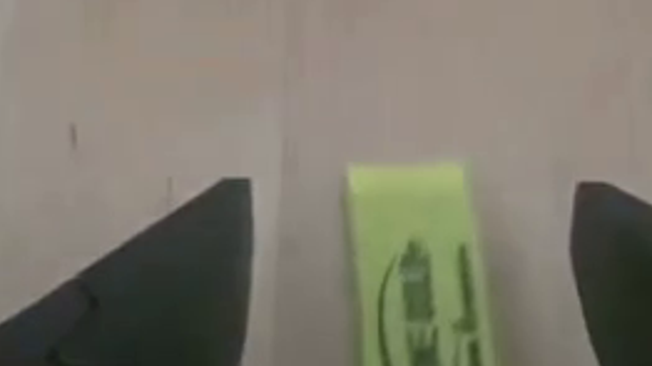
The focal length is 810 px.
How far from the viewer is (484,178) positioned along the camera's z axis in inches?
5.37

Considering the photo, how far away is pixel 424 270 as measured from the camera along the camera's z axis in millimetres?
127

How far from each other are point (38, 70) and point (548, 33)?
8.9cm

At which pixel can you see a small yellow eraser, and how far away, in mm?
[426,324], 125 mm

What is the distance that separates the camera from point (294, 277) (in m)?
0.130

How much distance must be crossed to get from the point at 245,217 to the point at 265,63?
1.57 inches

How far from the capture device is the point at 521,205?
5.34 inches

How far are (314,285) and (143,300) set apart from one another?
2.35 inches

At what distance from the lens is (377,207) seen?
13.1cm

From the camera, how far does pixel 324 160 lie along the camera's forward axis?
135 millimetres

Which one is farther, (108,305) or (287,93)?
(287,93)

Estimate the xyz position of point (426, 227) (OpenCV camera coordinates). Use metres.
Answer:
(0.016, 0.007, 0.129)

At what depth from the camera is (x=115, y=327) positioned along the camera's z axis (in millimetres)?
68

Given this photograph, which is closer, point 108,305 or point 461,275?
point 108,305

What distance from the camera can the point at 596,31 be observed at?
14.4cm

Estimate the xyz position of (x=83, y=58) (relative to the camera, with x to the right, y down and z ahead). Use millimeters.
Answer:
(-41, -21, 136)

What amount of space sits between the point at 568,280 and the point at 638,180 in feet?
0.072

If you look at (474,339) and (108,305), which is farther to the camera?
(474,339)
